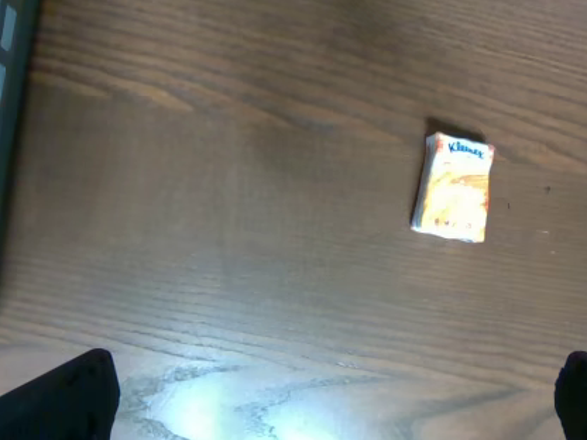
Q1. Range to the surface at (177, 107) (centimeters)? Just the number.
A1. 34.9

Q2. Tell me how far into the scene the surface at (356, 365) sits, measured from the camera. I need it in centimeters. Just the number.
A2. 34.6

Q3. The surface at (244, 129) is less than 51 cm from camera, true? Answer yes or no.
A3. Yes

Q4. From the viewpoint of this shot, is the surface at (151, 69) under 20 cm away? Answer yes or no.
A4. No

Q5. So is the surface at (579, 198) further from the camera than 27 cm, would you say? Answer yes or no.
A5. Yes

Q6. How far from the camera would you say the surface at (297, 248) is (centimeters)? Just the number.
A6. 34.8

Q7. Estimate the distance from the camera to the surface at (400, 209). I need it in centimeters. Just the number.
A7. 35.3

